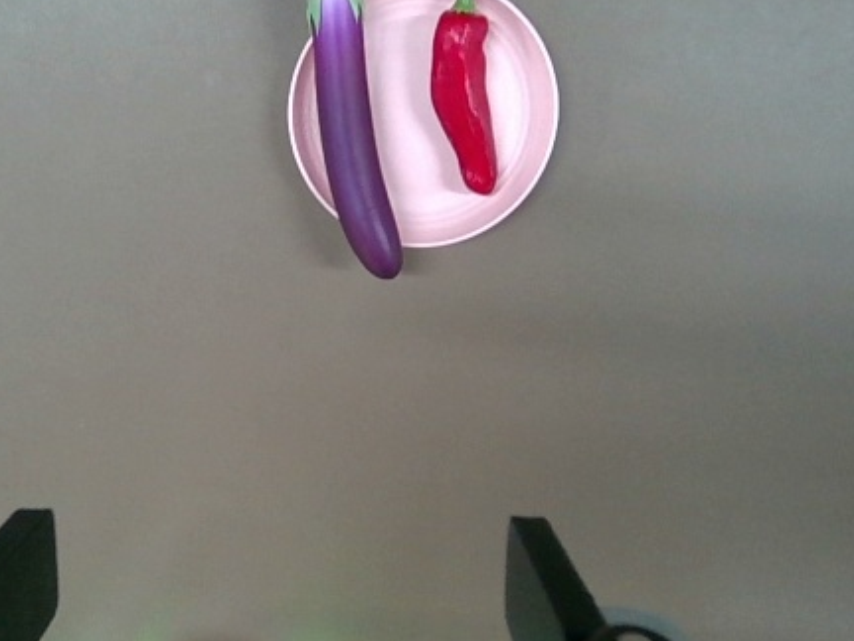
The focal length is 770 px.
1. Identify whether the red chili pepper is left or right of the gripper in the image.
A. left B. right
B.
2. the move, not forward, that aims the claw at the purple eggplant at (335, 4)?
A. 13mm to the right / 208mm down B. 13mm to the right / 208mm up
B.
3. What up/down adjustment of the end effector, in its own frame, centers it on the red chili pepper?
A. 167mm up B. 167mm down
A.
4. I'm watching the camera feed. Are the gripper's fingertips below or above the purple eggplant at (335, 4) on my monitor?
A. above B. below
B.
